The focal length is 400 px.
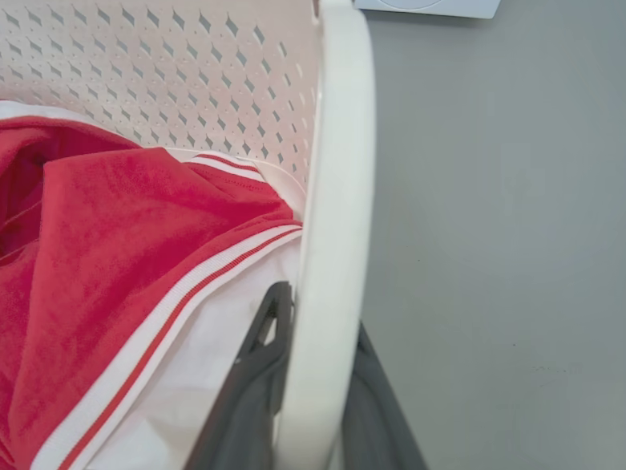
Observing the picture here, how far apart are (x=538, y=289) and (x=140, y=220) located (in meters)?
0.198

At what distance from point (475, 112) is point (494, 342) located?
0.462ft

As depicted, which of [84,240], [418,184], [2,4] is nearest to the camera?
[84,240]

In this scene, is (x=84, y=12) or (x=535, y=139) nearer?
(x=84, y=12)

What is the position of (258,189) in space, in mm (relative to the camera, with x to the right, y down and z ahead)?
(-24, -20, 175)

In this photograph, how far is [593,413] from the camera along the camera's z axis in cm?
18.7

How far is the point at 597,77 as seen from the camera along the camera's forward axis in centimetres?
25.8

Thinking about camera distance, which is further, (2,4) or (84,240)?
(2,4)

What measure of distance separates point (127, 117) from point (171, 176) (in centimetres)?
6.5

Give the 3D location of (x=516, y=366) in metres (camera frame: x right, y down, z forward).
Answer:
(0.102, 0.067, 0.199)

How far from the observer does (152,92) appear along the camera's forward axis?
0.188m

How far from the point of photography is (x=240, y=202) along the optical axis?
0.535 feet

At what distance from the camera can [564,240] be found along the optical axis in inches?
8.70

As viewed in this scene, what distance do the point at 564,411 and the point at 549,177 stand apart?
128mm

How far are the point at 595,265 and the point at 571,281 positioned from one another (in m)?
0.016

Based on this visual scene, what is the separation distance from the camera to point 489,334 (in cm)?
20.5

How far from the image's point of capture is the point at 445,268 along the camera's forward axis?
0.217 metres

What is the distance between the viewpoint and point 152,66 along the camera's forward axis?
0.181m

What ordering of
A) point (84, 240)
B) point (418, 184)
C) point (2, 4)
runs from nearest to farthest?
1. point (84, 240)
2. point (2, 4)
3. point (418, 184)

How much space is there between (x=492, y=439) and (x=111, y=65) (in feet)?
0.824

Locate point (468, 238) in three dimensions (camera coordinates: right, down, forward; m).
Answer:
(0.086, 0.002, 0.225)

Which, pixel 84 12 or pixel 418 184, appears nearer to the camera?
pixel 84 12

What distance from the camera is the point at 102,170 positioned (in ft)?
0.483
